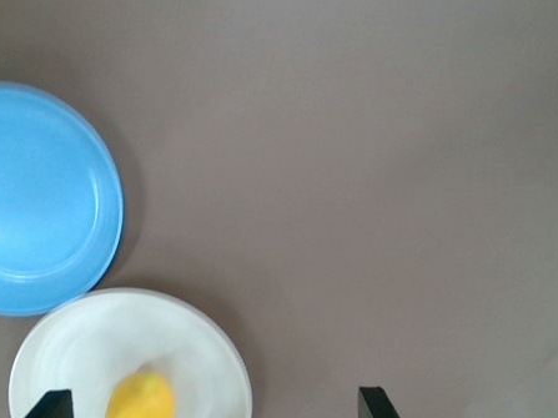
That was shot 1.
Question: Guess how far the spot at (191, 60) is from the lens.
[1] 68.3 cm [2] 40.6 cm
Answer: 2

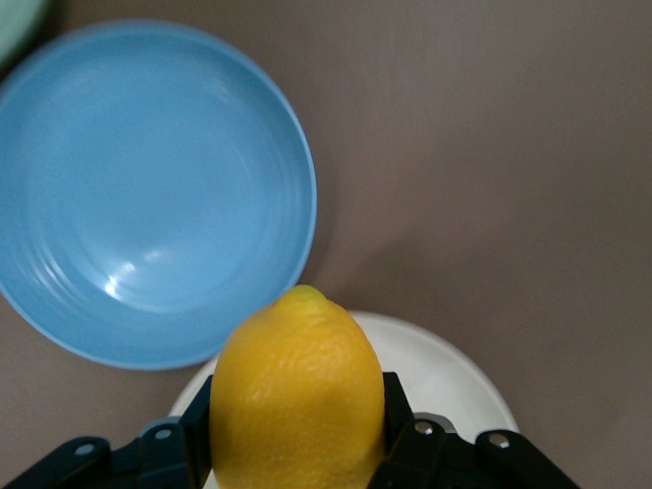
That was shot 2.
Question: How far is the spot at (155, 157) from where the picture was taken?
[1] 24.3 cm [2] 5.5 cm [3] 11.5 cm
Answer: 1

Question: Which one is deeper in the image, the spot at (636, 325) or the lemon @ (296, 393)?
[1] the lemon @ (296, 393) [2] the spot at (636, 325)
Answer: 2

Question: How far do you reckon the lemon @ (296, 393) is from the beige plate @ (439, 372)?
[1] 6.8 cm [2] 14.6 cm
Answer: 2

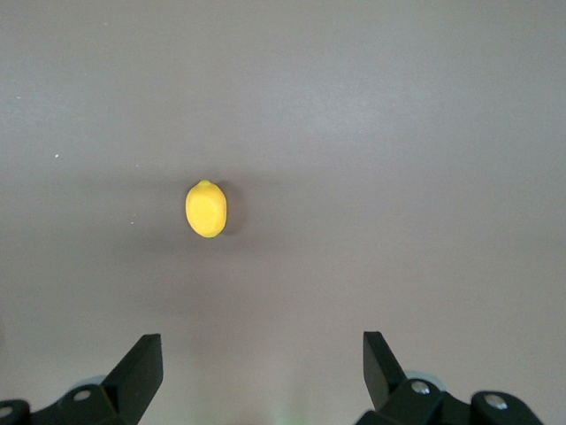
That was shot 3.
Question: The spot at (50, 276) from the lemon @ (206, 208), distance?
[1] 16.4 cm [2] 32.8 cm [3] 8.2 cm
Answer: 2

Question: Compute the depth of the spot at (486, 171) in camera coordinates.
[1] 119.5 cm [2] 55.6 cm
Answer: 2

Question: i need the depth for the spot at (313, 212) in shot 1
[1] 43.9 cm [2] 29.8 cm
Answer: 1

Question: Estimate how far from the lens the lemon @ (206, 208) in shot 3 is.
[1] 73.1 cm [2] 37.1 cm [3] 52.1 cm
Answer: 3

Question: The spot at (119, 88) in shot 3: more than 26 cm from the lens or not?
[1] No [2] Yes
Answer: 2

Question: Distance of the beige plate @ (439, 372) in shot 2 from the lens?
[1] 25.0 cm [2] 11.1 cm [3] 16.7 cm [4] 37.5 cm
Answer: 1

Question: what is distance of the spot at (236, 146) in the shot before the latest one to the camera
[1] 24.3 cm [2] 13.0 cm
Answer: 1

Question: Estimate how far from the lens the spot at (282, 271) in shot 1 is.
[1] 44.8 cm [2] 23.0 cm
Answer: 1

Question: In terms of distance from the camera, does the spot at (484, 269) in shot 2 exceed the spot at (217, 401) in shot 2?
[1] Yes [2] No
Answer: 1

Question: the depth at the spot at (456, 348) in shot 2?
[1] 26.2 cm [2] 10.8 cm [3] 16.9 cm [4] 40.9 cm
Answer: 1

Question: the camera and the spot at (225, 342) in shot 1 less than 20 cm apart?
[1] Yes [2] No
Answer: 2

